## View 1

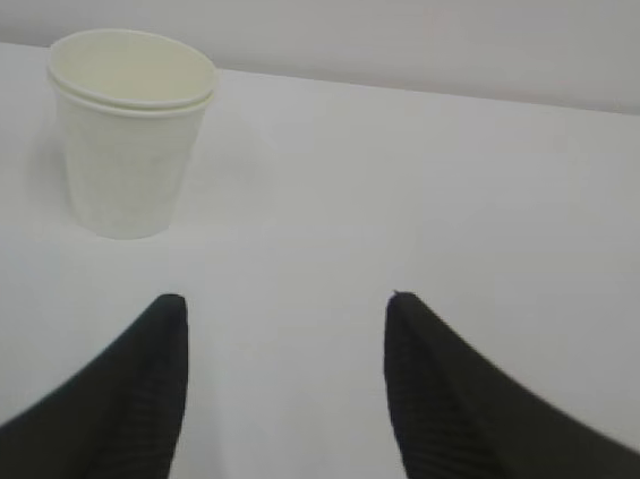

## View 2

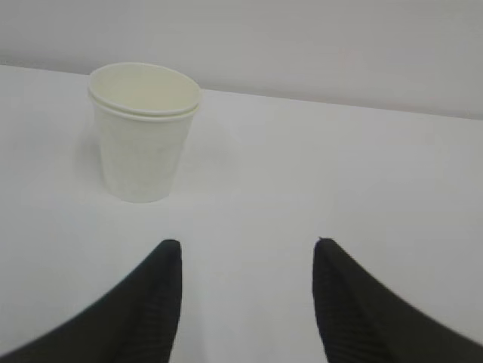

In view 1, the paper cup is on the left.
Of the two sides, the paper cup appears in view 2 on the left.
